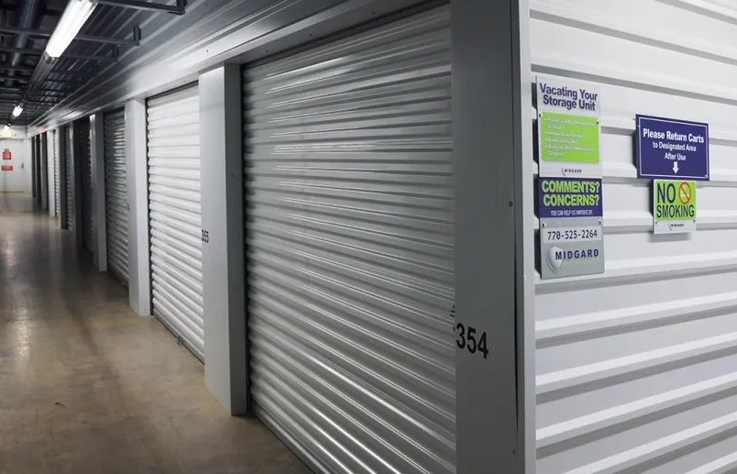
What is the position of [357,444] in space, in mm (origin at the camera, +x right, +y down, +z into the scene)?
(-58, 1130, 3573)

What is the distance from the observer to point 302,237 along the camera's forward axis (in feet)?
13.5

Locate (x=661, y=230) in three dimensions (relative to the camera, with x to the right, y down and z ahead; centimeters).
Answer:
(122, -3, 275)

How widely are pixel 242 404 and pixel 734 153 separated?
3.63 metres

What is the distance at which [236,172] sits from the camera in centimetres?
480

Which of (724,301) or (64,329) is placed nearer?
(724,301)

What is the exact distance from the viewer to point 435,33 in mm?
2860

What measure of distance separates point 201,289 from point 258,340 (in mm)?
1586

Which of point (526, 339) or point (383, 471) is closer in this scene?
point (526, 339)

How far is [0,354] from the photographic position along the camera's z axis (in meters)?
6.46

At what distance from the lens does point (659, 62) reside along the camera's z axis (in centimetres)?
280

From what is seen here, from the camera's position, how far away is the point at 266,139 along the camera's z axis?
4521 millimetres

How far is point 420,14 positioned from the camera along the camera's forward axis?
9.68 feet

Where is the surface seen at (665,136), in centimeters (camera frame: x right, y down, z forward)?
(125, -42, 278)

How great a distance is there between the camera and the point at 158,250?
7.68m

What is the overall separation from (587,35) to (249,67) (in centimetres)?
278

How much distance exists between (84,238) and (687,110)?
1347 cm

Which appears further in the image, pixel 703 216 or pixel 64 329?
pixel 64 329

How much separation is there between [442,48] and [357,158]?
865 mm

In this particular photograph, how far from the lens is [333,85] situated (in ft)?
12.1

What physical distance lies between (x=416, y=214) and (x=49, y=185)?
21906mm

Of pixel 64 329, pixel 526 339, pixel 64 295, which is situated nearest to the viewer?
pixel 526 339

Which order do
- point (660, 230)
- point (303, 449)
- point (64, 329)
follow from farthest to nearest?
point (64, 329) > point (303, 449) > point (660, 230)
